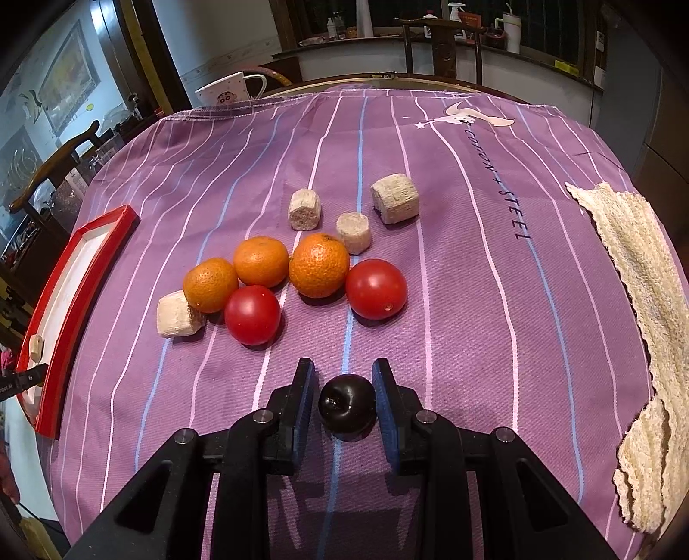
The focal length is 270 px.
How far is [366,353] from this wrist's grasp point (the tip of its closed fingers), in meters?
0.015

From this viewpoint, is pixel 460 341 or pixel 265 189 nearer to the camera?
pixel 460 341

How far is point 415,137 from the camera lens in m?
0.242

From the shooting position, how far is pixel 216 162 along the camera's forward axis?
0.979 feet

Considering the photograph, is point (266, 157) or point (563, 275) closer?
point (563, 275)

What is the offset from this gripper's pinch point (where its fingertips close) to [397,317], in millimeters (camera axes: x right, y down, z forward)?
(30, -26, 10)

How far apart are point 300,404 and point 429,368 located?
6.8 cm

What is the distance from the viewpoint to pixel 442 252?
155 millimetres

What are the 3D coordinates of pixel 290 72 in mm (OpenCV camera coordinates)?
(-297, -1341, 1131)

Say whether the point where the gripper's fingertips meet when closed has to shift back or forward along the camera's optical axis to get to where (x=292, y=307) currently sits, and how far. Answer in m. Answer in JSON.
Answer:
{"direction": "forward", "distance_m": 0.026}

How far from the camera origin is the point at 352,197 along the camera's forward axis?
0.203 meters

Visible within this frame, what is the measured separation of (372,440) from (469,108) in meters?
0.413

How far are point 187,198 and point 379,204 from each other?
8.77 inches

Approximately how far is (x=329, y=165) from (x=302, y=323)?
0.534ft

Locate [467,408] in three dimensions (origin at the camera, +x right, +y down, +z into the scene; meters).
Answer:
(0.061, 0.053, 0.108)

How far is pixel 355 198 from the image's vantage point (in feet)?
0.661

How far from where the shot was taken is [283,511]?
0.305 feet

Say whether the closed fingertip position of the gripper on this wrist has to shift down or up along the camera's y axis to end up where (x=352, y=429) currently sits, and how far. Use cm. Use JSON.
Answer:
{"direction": "down", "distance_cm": 1.9}

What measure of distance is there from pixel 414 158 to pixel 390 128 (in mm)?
82

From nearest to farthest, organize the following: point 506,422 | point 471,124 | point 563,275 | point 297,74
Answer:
point 506,422, point 563,275, point 471,124, point 297,74

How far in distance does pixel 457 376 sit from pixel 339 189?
0.171 metres

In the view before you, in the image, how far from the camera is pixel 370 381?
123 mm

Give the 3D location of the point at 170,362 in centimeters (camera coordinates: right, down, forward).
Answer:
(-11.3, 4.4, 14.6)

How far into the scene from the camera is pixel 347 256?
140 millimetres

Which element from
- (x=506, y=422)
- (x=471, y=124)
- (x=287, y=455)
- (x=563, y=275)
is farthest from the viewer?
(x=471, y=124)

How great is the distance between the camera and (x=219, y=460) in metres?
0.061
